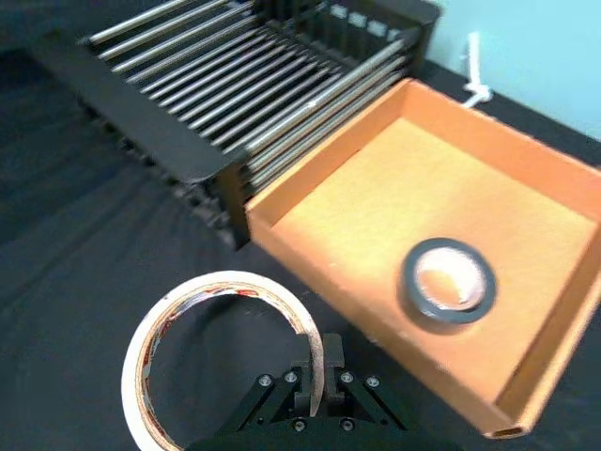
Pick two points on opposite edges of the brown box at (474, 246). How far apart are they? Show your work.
Physical span ≈ 20.3 cm
Opposite edges: (338, 132), (580, 336)
Span in pixels = √((580 − 338)² + (336 − 132)²) = 317 px
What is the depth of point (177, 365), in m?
0.231
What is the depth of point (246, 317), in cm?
24.8
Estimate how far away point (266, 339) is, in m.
0.240
